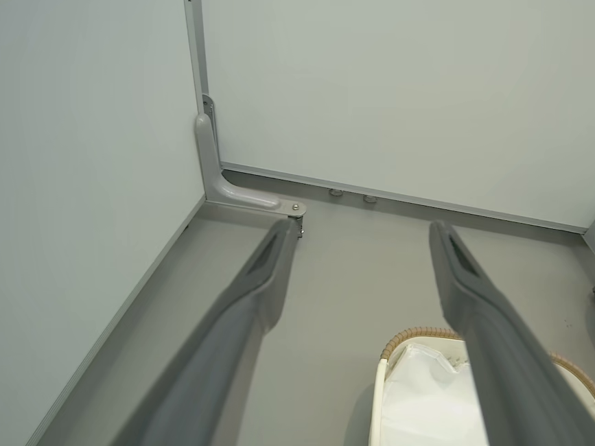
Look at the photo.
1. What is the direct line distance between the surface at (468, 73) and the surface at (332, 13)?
27.8 centimeters.
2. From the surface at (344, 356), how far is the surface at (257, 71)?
56.6 centimeters.
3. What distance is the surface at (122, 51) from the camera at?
41.9 centimeters.
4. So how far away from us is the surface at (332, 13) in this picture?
58.4 centimeters.
